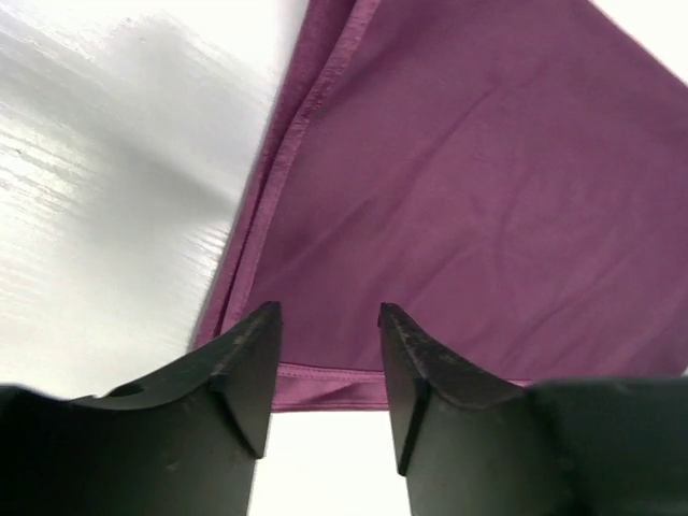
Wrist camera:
Please report the left/right offset of the hem @ (x=324, y=381) from the gripper.
Answer: left 7 mm
What's the along-axis gap between the gripper tips and the hem @ (x=324, y=381)?
Answer: 19 mm
